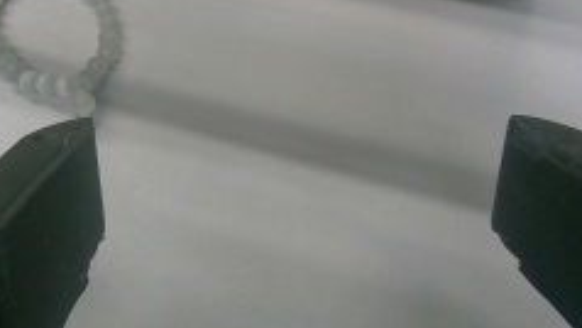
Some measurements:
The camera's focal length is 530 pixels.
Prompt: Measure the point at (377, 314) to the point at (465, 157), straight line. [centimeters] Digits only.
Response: 4.8

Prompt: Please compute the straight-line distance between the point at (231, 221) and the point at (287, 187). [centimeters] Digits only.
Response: 1.7

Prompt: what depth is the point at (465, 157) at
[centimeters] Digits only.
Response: 14.1

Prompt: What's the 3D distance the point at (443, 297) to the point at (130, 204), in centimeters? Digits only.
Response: 7.7

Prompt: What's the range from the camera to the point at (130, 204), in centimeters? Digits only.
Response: 12.9

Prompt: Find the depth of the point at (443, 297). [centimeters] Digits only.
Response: 12.3

